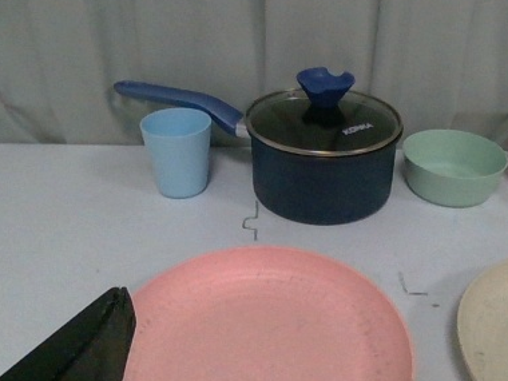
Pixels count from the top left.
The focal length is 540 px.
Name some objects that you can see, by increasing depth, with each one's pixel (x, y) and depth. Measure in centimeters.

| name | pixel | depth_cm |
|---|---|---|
| light blue cup | [177, 141] | 55.9 |
| dark blue saucepan | [286, 95] | 60.9 |
| green bowl | [444, 167] | 66.9 |

